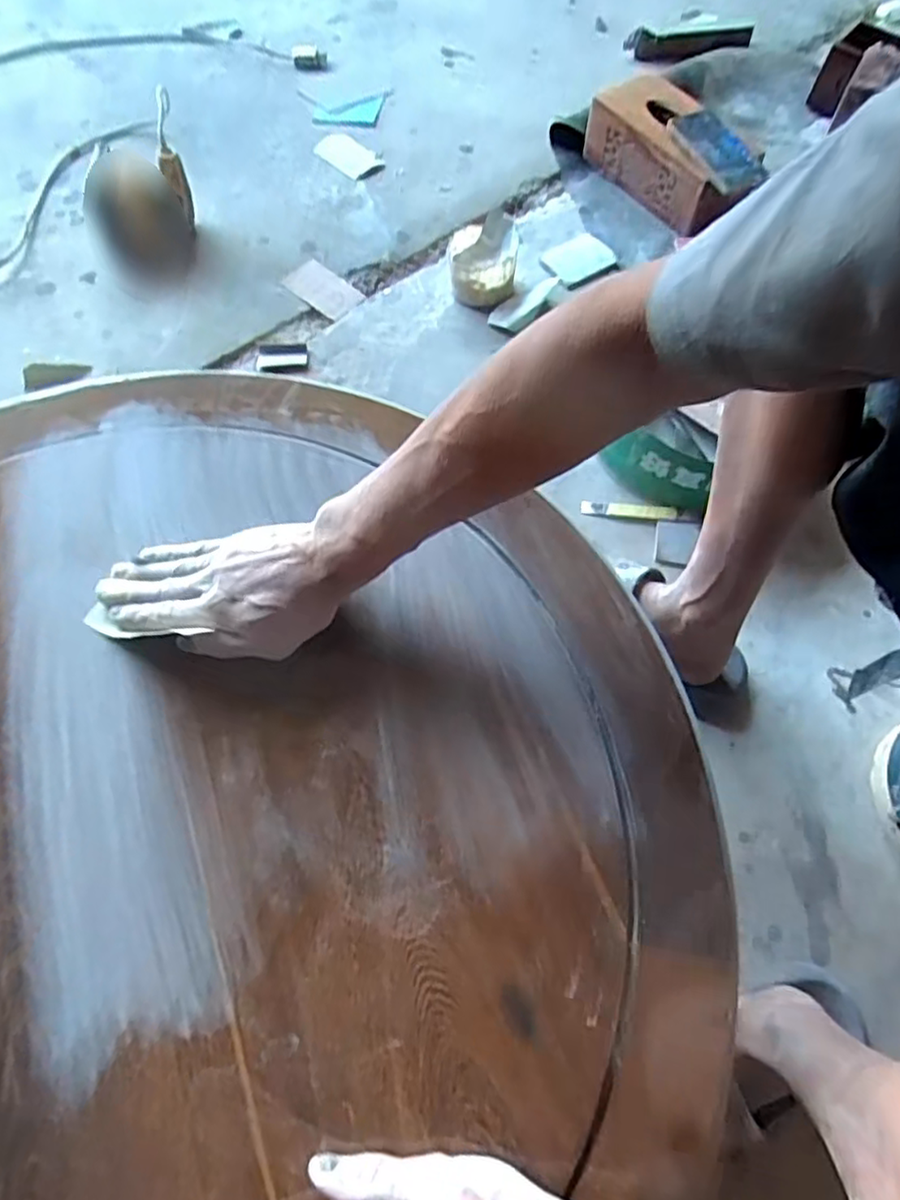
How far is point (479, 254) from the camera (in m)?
0.904
